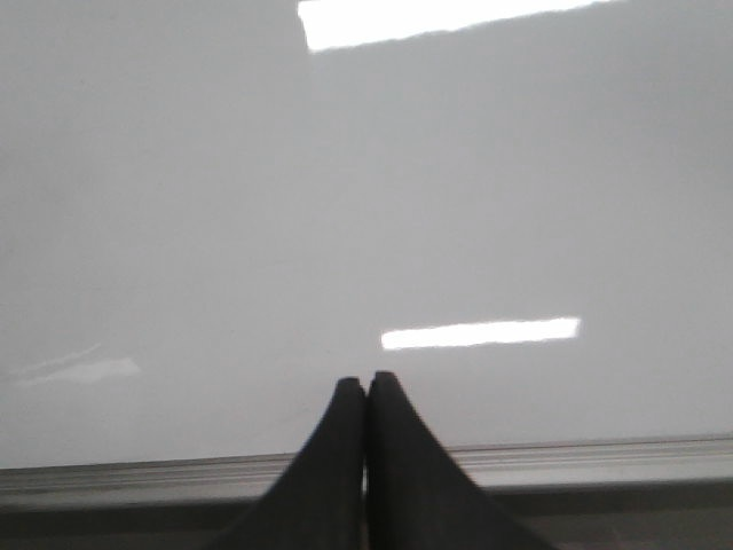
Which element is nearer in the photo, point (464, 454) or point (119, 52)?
point (464, 454)

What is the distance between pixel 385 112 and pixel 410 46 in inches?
1.38

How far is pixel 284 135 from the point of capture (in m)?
0.281

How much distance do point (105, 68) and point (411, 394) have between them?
9.14 inches

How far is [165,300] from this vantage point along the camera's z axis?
0.280 meters

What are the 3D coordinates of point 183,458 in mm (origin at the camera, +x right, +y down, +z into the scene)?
(-89, 93, 268)

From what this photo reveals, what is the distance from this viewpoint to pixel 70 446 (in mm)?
277

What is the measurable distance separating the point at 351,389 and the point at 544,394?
0.168m

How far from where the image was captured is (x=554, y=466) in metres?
0.243

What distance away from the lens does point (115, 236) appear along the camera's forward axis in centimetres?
28.9

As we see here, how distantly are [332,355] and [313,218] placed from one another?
6.7cm

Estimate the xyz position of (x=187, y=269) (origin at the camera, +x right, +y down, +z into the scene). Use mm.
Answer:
(-92, 3, 281)

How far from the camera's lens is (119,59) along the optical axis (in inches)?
11.78

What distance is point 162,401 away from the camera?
0.273m

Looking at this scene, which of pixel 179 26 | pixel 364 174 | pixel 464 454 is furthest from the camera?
pixel 179 26

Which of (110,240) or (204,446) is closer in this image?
(204,446)

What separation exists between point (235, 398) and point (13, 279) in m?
0.137

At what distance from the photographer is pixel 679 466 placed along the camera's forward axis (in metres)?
0.234

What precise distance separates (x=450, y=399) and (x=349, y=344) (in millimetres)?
53

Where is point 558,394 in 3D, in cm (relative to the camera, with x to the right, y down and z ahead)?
(8.3, 5.8, 24.9)

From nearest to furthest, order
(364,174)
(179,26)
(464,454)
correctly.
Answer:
(464,454) < (364,174) < (179,26)

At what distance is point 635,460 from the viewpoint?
23.9 centimetres

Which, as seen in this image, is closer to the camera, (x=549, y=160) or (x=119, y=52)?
(x=549, y=160)
